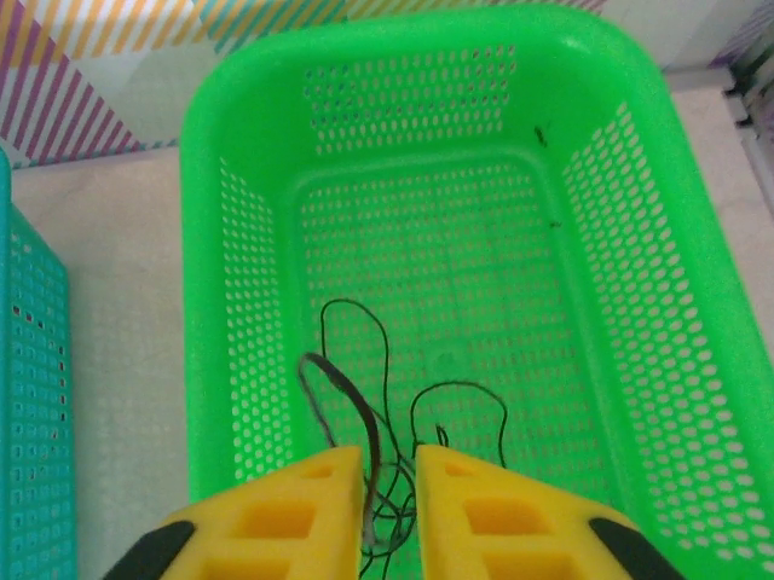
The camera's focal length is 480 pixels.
As viewed by the camera, the gripper fingers sit, relative to the green basket at (479, 174), on the left.
For the green basket at (479, 174) versus the teal basket at (36, 387) in the camera frame, the vertical direction is up.
Since the teal basket at (36, 387) won't move, the green basket at (479, 174) must go to the left in the image to meet it.
